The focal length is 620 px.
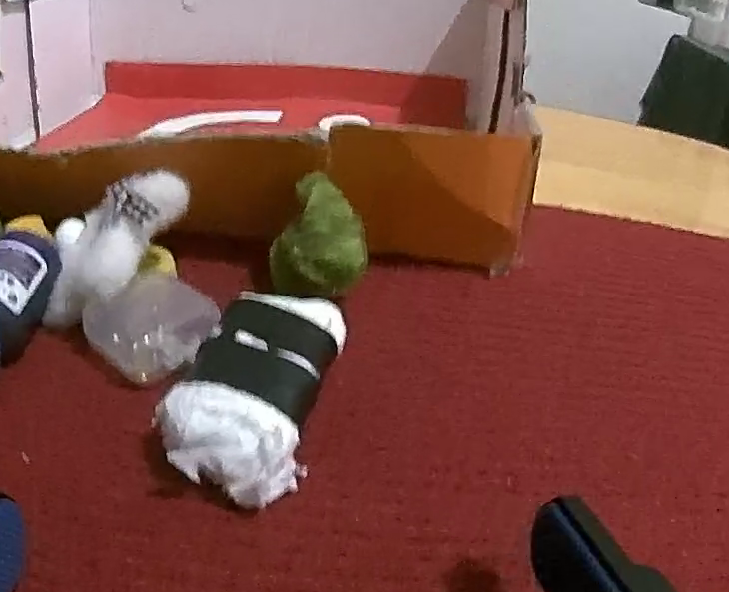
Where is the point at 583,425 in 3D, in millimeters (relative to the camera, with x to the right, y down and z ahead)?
(64, 36, 168)

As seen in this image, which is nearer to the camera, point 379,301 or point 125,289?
point 125,289

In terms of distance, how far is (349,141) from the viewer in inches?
7.78

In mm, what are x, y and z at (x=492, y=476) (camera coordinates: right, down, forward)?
(33, 45, 149)

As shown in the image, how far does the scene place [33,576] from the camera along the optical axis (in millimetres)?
108

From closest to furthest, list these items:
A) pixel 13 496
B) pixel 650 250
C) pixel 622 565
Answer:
pixel 622 565, pixel 13 496, pixel 650 250

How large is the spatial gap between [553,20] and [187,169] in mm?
1293

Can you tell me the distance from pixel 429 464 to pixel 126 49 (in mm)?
375

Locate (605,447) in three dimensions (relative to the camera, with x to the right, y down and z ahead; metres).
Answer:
(0.069, 0.042, 0.162)

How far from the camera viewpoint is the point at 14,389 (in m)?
0.155

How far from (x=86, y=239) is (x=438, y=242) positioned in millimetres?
127

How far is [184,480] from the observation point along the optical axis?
0.453 ft

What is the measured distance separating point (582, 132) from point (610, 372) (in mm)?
329

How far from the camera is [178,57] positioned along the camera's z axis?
0.397 metres

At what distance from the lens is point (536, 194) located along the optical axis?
0.328 metres

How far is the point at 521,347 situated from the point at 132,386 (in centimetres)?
12.2

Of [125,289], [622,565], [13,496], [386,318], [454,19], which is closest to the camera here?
[622,565]

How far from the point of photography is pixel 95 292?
0.538 feet

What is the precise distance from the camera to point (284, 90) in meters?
0.403

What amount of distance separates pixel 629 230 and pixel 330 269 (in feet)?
0.579

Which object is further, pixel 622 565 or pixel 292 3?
pixel 292 3

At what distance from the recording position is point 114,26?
1.260 ft
